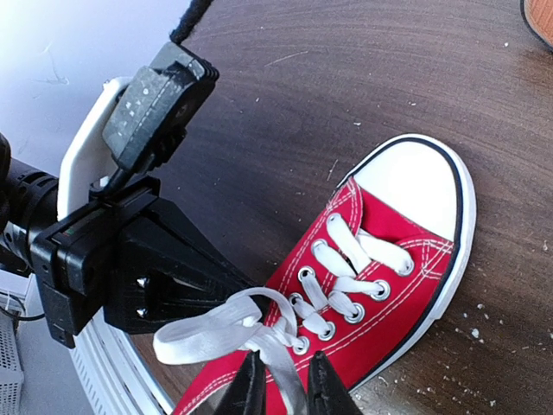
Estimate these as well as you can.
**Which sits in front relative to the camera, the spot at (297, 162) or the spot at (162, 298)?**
The spot at (162, 298)

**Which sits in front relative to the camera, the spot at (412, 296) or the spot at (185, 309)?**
The spot at (412, 296)

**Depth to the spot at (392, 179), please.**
14.3 cm

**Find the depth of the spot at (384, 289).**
12.6 cm

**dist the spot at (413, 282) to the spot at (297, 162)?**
14.2 cm

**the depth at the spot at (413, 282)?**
12.4 cm

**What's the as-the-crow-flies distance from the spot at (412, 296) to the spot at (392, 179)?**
6.0 cm

